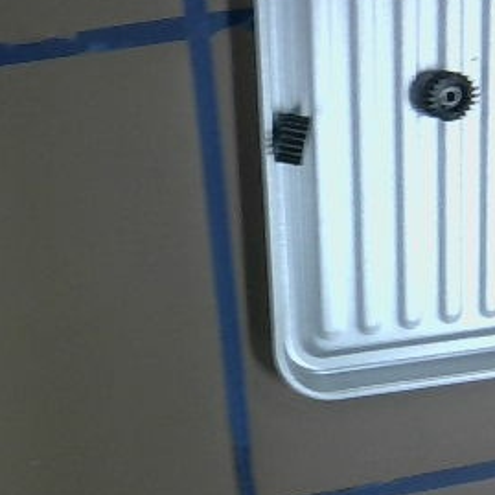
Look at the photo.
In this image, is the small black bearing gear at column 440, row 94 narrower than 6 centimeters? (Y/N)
Y
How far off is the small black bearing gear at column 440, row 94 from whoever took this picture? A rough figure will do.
0.37 meters
